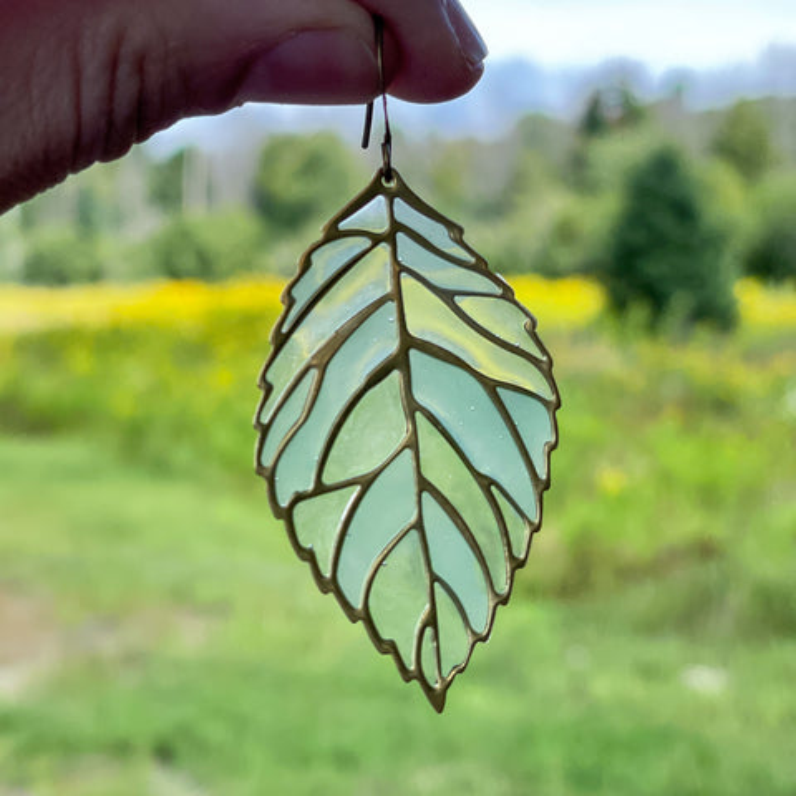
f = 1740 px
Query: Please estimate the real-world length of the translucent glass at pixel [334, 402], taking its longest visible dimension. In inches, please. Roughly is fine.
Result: 1 in
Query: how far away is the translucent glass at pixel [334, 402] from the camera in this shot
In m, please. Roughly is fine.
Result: 0.18 m
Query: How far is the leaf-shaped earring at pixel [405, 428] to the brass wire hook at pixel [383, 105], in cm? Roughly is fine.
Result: 3 cm
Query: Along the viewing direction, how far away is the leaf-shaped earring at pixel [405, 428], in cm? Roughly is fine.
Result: 18 cm
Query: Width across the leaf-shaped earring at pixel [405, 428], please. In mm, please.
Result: 31 mm
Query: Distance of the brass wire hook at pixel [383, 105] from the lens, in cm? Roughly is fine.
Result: 18 cm
